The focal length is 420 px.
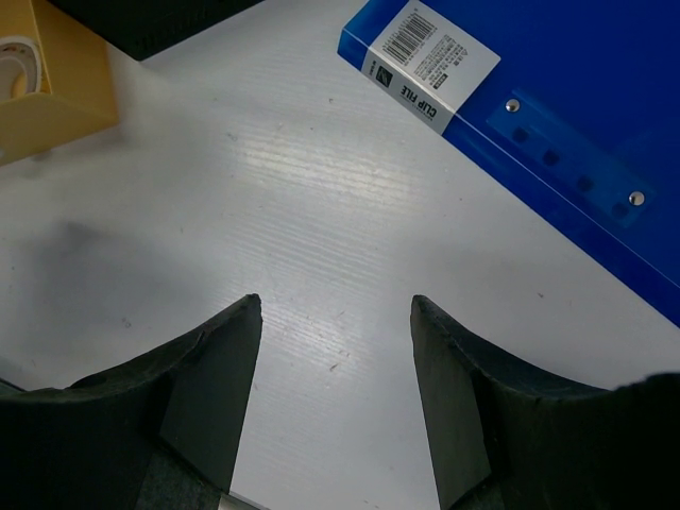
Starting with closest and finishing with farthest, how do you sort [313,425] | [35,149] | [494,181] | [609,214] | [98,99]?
[609,214] < [494,181] < [313,425] < [98,99] < [35,149]

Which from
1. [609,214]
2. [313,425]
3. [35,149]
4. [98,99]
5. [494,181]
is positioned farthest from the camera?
[35,149]

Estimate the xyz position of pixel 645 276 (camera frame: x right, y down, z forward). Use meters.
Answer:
(0.165, 0.013, 0.230)

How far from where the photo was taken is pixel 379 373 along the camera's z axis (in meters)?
0.27

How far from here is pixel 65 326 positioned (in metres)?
0.33

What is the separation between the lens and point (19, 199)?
0.34 meters

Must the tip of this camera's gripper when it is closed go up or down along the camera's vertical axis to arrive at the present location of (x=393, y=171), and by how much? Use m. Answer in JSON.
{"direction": "up", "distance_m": 0.071}

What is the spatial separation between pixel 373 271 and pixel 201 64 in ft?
0.66

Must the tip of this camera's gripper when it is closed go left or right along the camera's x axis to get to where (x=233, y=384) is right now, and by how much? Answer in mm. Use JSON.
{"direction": "left", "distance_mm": 26}

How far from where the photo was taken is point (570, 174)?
0.779 feet

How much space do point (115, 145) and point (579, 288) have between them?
343 mm

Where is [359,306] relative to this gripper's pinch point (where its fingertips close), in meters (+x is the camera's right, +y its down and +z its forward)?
(0.012, 0.017, 0.124)

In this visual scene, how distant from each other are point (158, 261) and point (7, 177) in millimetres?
164

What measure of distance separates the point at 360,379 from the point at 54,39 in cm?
30.4

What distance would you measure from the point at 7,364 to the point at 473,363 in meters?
0.40

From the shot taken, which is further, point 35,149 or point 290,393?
point 35,149

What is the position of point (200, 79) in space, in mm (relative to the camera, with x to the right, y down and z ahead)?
(-110, -128, 306)

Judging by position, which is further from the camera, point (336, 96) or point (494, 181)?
point (336, 96)

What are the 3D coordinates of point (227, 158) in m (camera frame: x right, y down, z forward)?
(-0.087, -0.067, 0.299)

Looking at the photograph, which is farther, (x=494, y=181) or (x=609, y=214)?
(x=494, y=181)

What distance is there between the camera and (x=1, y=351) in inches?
13.35

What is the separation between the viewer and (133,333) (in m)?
0.31

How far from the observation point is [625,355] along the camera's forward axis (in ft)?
0.78

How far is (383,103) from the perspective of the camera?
275 millimetres

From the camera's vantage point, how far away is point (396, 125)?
0.27 metres

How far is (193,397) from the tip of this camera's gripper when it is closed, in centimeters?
6.9
